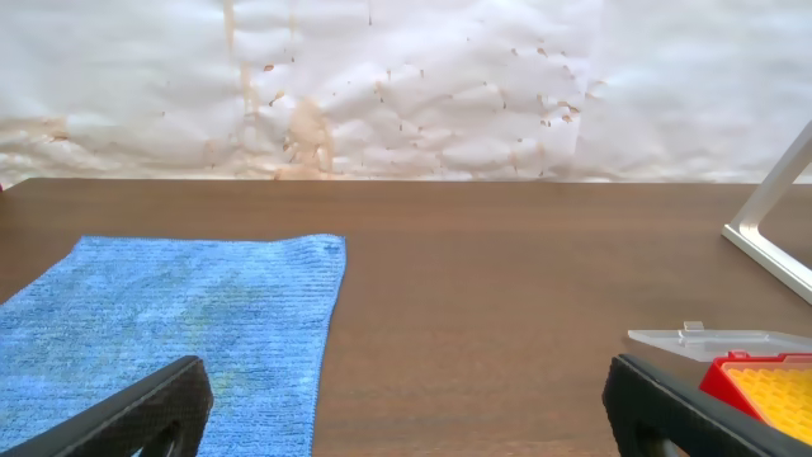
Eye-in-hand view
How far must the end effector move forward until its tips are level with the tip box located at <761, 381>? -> 0.124m
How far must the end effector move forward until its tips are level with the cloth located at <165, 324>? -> 0.191m
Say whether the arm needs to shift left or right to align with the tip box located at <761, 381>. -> right
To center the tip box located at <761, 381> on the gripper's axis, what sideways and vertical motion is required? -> right 0.214m, then down 0.118m
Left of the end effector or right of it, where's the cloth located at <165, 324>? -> left
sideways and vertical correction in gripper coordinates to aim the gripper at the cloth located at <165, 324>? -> left 0.209m, then down 0.152m
